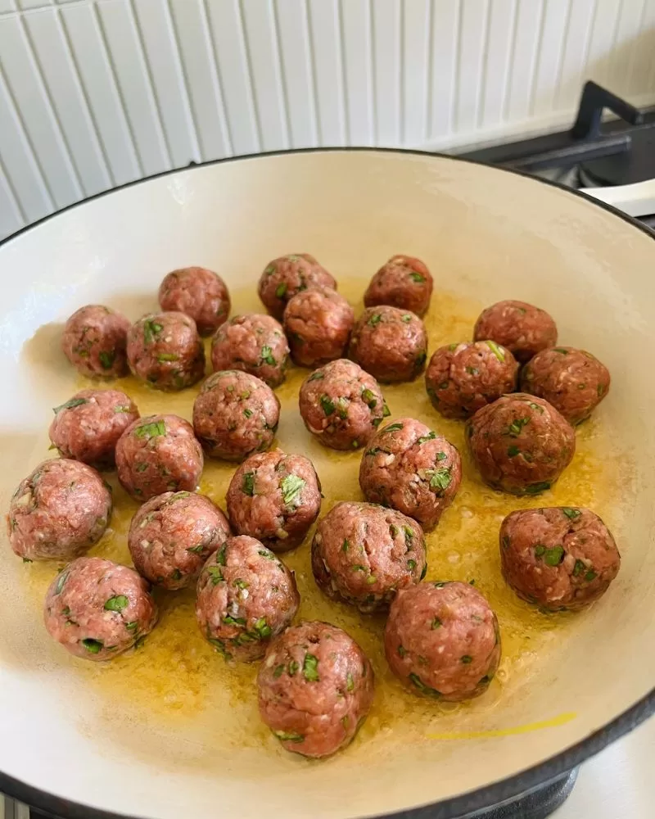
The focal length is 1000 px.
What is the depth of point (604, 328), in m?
0.41
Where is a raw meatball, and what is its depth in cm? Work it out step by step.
Position in the image: (314, 689)
Opposite edges: (313, 756), (316, 622)
Size in the image = √((316 − 313)² + (756 − 622)²) = 134 px
Real size ≈ 4.2 cm
Depth = focal length × real size / size in the image = 1000 × 4.2 / 134 = 31.3 cm
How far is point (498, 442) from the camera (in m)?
0.37
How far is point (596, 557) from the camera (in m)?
0.34
